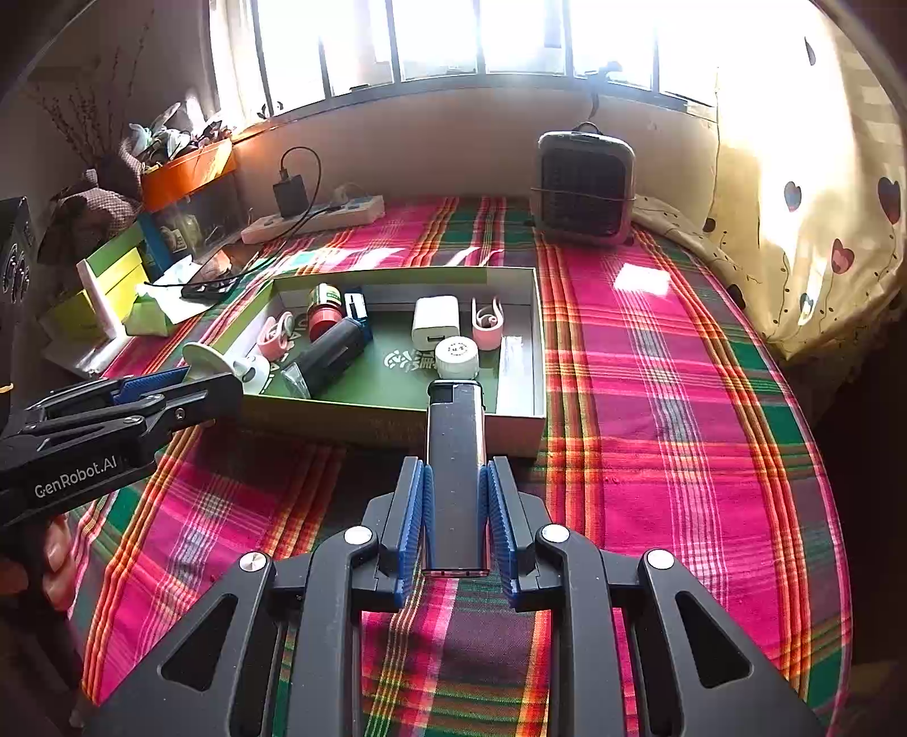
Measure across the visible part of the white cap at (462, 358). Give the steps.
Physical size: about 2.6 cm
Edge pixels: (435, 358), (478, 358)
Size in pixels = 478 - 435 = 43 px
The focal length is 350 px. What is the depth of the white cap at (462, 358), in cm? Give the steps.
Distance from the camera = focal length * physical size / size in pixels = 350 * 2.6 / 43 = 21.2 cm
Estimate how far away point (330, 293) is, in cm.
26.5
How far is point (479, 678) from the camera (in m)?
0.105
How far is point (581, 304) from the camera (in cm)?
27.9
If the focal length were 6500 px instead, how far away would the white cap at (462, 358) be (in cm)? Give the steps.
Distance from the camera = focal length * physical size / size in pixels = 6500 * 2.6 / 43 = 393.0 cm
